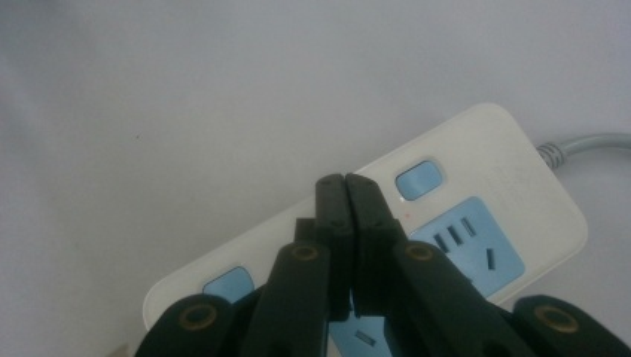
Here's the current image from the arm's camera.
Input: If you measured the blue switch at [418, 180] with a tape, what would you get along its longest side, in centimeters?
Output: 1.8cm
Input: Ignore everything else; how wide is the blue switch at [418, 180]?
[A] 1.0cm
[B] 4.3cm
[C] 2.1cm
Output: A
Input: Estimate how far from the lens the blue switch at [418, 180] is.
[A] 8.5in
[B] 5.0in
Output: B
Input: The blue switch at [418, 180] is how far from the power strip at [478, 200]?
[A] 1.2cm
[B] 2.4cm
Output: B
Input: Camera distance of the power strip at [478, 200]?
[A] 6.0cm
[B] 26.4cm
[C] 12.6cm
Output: C
